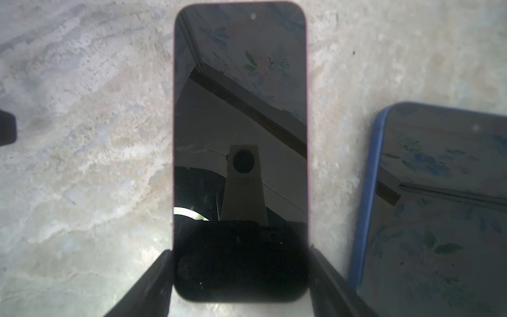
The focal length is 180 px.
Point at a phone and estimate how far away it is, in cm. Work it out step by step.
Pixel: (240, 246)
Edges: (174, 152), (306, 151)
Apparent size = sqrt((306 - 174)^2 + (152 - 151)^2) = 132 px
Actual size ≈ 7.2 cm
Depth = focal length * actual size / apparent size = 180 * 7.2 / 132 = 9.8 cm
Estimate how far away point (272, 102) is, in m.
0.095
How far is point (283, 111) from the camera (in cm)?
9.5
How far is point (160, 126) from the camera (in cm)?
10.6
